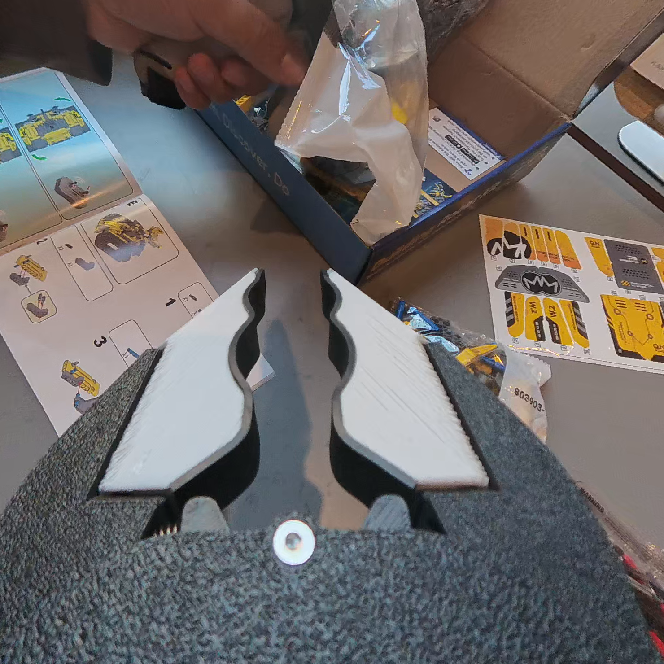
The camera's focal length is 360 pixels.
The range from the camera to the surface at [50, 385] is 0.209 m.
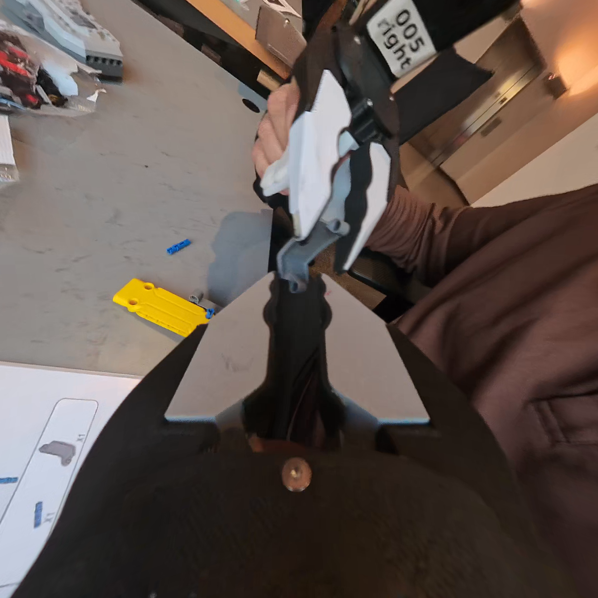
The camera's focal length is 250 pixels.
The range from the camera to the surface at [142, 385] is 0.072 m.
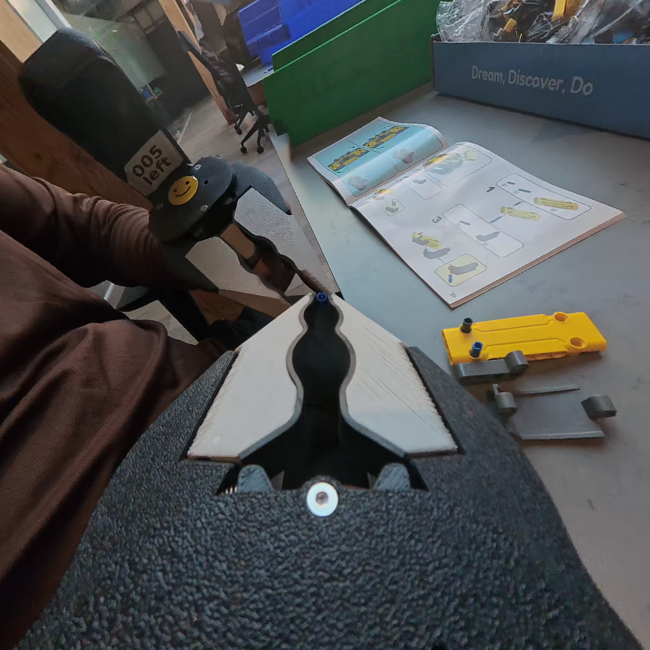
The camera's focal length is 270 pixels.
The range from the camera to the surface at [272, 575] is 0.042 m.
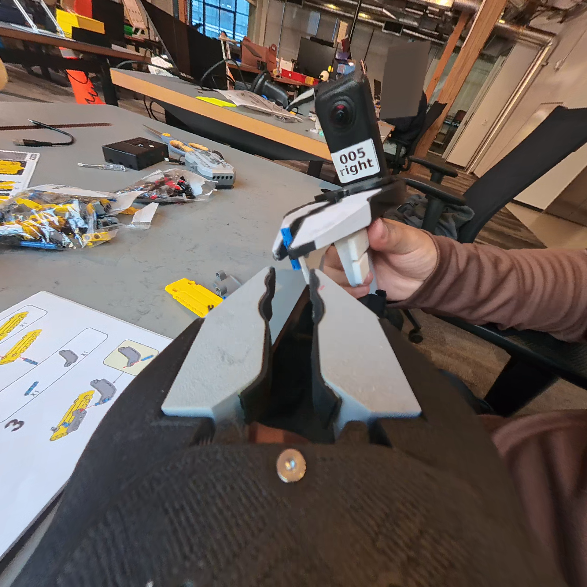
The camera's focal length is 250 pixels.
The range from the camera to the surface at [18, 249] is 0.231 m.
